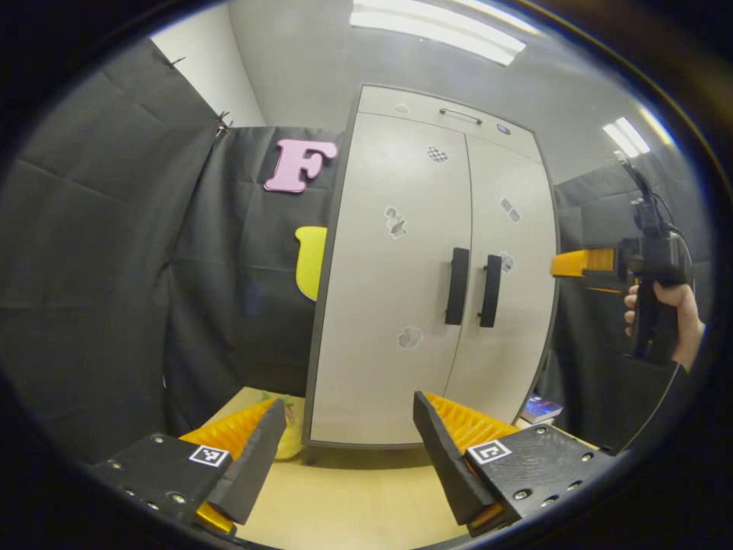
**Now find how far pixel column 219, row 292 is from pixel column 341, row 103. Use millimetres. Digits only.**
2227

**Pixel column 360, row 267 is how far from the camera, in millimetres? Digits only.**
421

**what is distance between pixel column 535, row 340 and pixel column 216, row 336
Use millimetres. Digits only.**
1036

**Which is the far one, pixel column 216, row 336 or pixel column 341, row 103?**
pixel column 341, row 103

